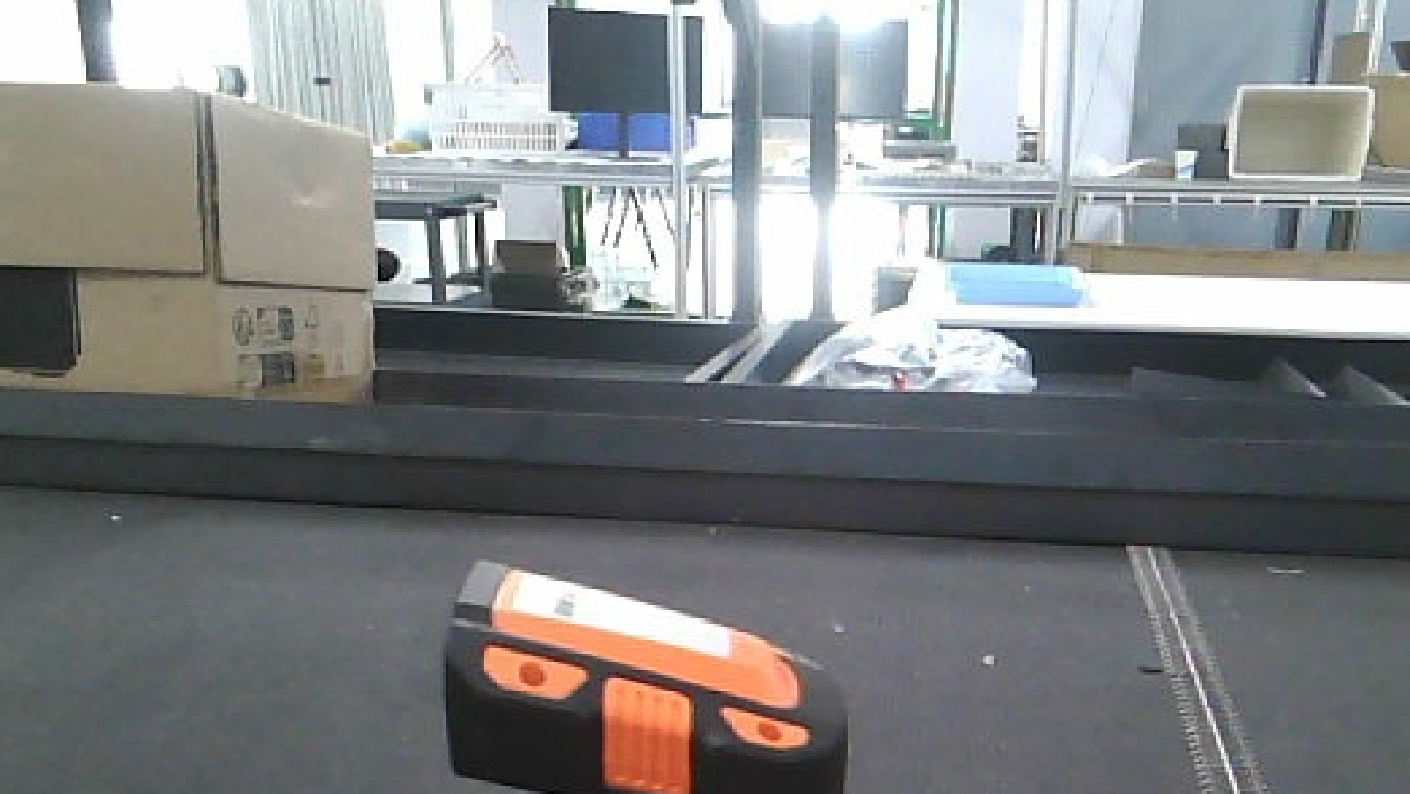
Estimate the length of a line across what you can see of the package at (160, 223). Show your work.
Physical span ≈ 21.6 cm
Edge pixels: (154, 389), (165, 92)
Apparent span = √((165 - 154)² + (389 - 92)²) = 297 px
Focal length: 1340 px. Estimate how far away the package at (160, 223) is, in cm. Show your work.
Distance = focal length × physical span / apparent span = 1340 × 21.6 / 297 = 97.5 cm
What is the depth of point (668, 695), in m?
0.319
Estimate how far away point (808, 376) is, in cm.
166.0
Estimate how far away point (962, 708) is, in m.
0.686
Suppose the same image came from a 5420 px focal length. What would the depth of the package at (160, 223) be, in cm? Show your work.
Distance = focal length × physical span / apparent span = 5420 × 21.6 / 297 = 394.2 cm
